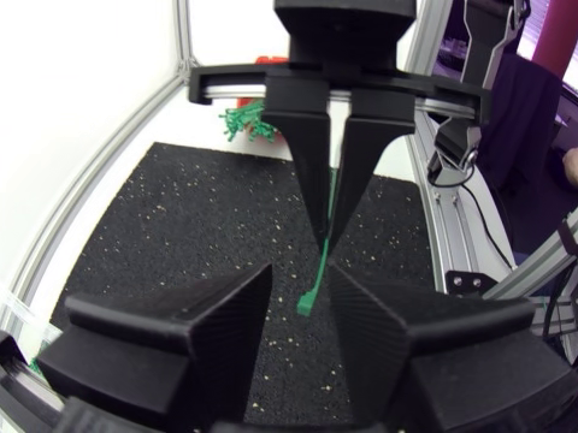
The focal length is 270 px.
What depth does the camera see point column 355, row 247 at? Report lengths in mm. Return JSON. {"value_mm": 420}
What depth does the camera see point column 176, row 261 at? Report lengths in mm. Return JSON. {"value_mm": 386}
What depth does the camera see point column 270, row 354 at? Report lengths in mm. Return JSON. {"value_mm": 315}
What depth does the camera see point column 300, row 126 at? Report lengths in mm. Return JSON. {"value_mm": 113}
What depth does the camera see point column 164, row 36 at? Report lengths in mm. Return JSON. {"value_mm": 617}
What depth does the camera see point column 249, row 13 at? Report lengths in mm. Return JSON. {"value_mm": 626}
